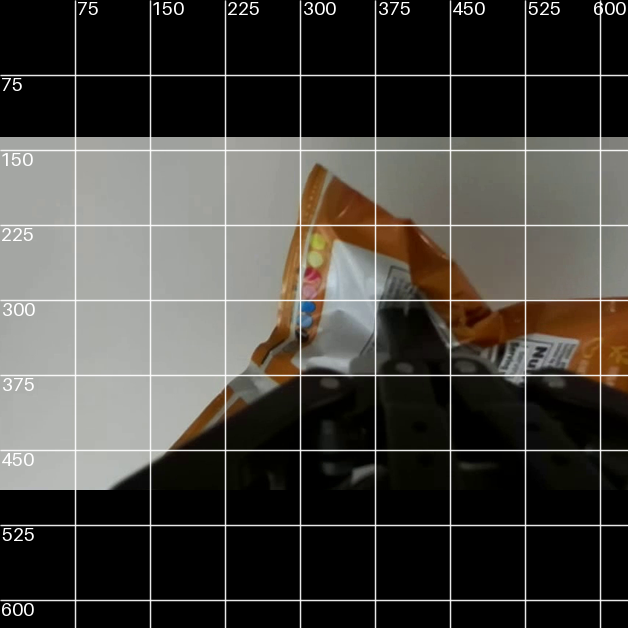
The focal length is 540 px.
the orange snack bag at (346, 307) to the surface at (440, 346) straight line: 3.7 centimeters
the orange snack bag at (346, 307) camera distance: 16.8 centimeters
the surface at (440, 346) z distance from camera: 14.2 centimeters
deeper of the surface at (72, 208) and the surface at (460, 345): the surface at (72, 208)
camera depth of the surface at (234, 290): 26.1 centimeters
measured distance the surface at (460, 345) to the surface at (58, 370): 22.5 centimeters
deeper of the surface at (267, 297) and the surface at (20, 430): the surface at (20, 430)
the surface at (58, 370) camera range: 28.9 centimeters
